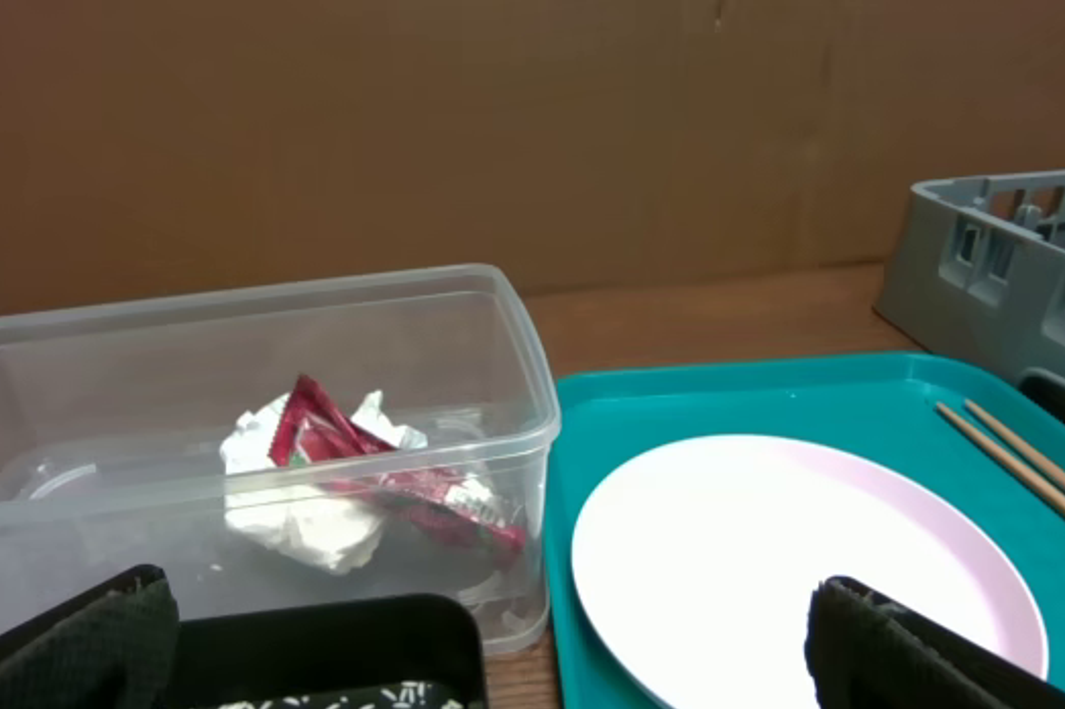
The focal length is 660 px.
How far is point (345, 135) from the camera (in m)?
0.55
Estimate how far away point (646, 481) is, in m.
0.35
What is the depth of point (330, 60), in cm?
51.7
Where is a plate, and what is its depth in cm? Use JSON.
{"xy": [730, 518], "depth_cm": 33.5}
